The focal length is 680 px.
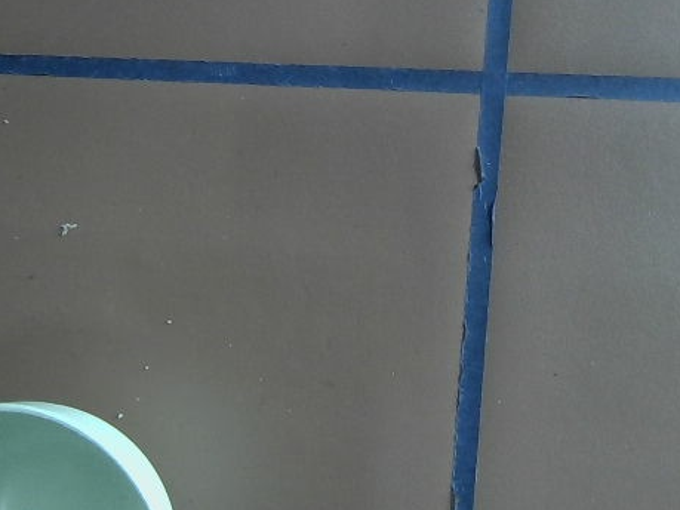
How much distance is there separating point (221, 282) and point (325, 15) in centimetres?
13.0

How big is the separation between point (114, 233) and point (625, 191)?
0.23 meters

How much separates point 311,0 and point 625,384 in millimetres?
216

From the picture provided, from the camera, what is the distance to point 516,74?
0.974 feet

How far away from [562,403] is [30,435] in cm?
23.5

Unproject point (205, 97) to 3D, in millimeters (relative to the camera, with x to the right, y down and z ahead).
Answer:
(-62, -73, 310)

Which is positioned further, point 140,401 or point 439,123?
point 140,401

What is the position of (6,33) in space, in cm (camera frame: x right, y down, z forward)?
(-15.9, -10.6, 31.6)

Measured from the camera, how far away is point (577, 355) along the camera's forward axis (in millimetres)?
301

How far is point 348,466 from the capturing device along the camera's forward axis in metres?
0.31

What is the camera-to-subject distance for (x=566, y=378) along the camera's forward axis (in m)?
0.30

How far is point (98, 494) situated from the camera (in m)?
0.32

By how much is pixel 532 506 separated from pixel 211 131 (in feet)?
0.72

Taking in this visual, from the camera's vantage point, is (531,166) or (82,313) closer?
(531,166)

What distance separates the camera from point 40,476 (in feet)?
1.04

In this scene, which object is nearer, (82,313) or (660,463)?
(660,463)

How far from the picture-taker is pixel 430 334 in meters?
0.31

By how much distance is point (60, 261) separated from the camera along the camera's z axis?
1.052ft

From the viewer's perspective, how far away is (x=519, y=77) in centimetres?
29.7

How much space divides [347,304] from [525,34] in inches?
5.53

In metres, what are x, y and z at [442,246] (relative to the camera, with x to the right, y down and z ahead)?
(0.045, -0.004, 0.304)
